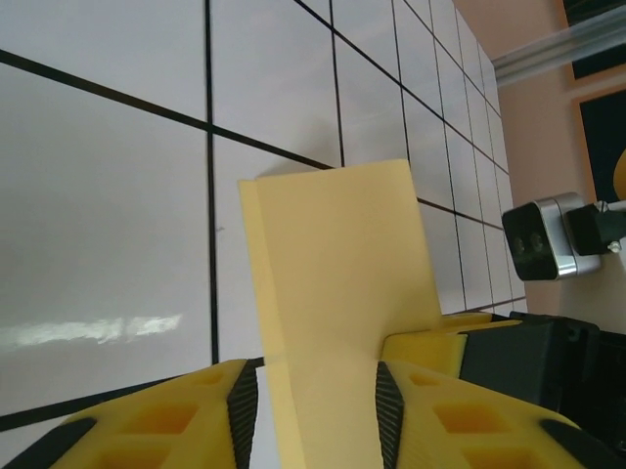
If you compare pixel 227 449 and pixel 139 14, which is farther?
pixel 139 14

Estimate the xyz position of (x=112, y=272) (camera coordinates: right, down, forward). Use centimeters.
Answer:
(-6.4, 1.1, 12.5)

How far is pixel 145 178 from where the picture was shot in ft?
0.453

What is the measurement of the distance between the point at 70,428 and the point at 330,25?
10.27 inches

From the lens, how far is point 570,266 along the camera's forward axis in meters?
0.184

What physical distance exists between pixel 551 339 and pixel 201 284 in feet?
0.475

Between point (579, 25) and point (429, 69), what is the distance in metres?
0.432

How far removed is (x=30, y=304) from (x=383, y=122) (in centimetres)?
25.5

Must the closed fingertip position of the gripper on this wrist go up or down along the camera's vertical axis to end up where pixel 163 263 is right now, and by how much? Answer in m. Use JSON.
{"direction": "up", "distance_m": 0.025}

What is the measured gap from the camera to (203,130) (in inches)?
6.36

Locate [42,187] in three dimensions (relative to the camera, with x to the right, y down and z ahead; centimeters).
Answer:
(-7.9, -1.5, 11.2)

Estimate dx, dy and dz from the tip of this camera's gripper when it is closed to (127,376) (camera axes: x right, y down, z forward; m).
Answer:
(-0.061, 0.011, 0.030)

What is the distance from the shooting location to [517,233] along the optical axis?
21.5 cm

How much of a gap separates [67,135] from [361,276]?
0.131 m

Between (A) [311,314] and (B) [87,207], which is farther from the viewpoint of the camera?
(A) [311,314]

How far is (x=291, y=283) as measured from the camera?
17.7 centimetres

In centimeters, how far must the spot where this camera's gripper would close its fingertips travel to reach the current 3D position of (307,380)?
8.4

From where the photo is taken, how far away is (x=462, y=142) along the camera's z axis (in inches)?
17.73

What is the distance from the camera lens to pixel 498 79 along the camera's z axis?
731mm

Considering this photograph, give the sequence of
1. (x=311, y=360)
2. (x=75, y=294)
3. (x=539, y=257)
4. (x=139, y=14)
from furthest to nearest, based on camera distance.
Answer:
(x=539, y=257), (x=311, y=360), (x=139, y=14), (x=75, y=294)

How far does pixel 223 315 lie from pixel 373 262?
0.076m

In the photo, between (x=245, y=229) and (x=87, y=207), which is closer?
(x=87, y=207)

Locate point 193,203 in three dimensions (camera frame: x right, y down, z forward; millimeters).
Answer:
(-46, -13, 152)

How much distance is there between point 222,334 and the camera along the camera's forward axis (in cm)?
15.4

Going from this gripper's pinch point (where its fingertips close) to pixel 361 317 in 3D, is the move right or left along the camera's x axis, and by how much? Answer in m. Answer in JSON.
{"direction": "right", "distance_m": 0.022}

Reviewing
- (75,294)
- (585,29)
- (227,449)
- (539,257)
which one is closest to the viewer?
(227,449)

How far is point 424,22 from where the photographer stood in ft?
1.329
